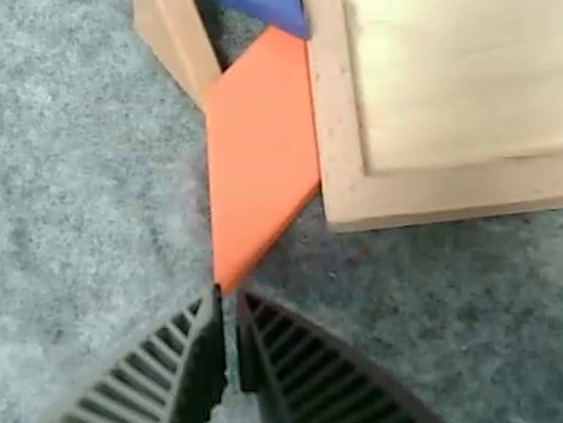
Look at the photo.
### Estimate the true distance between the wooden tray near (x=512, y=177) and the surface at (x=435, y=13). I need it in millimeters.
42 millimeters

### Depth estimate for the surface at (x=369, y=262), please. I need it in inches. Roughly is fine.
6 inches

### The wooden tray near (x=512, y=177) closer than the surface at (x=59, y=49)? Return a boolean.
True

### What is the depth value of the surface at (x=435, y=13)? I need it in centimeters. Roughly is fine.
15 centimeters

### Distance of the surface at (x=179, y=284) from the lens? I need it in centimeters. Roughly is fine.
14 centimeters

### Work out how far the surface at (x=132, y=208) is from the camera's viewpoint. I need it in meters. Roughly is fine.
0.15 meters

